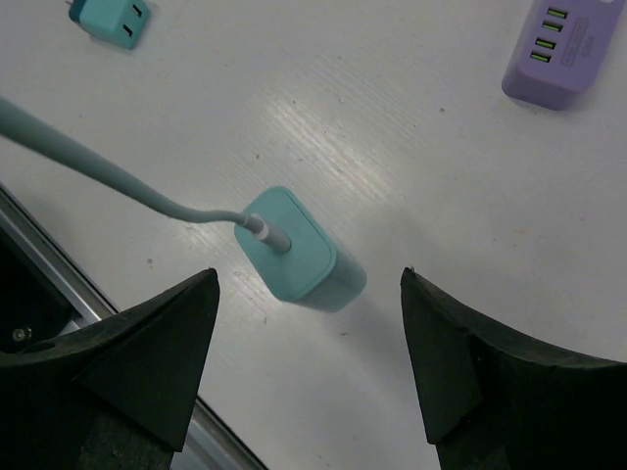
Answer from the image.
Query: How far does the TCP still need to travel forward to reach the level of the teal blocky plug at column 116, row 22 in millimetres? Tell me briefly.
Result: Approximately 235 millimeters.
Query: need to line the fingers up with the teal blocky plug at column 116, row 22, which way, left or right? Tell me briefly.
Result: Easy: left.
